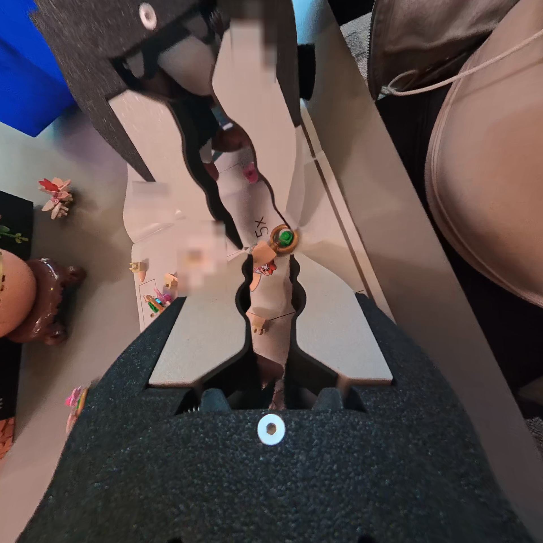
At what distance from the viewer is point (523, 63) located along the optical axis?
5.64 inches

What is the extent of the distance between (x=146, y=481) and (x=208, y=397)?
1.9 centimetres

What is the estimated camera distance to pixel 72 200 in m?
0.252

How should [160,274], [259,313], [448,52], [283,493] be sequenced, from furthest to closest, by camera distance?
1. [448,52]
2. [160,274]
3. [259,313]
4. [283,493]

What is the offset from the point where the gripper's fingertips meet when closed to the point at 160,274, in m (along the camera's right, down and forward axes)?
(-0.091, 0.011, 0.042)

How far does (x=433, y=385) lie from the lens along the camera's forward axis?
0.061m

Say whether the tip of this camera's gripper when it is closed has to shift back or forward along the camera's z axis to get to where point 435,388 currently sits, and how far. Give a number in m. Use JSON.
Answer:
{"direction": "back", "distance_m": 0.083}

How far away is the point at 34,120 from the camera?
0.912 feet

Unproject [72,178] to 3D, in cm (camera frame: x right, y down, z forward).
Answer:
(-23.1, -10.8, 26.5)

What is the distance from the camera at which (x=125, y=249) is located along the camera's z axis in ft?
0.686

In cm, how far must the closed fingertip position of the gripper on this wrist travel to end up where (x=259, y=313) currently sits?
3.8

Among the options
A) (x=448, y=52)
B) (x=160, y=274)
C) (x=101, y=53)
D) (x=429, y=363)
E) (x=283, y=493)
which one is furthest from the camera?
(x=448, y=52)

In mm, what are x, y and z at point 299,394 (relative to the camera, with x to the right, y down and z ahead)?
(16, 71, 131)

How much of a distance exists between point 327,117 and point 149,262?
0.585 feet

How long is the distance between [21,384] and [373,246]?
34.3cm

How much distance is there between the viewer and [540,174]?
139mm

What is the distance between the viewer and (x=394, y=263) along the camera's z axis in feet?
0.420

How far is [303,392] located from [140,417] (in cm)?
9.6

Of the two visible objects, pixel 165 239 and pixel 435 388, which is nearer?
pixel 435 388

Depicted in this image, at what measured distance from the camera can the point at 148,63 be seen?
0.096 meters

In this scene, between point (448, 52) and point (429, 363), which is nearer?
point (429, 363)

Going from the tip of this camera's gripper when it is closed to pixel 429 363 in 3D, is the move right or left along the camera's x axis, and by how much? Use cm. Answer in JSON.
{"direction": "right", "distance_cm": 4.6}

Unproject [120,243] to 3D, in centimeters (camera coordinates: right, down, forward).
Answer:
(-14.1, -2.6, 21.3)

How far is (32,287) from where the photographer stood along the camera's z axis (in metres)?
0.191

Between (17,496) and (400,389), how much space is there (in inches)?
12.93

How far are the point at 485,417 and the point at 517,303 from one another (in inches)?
5.75
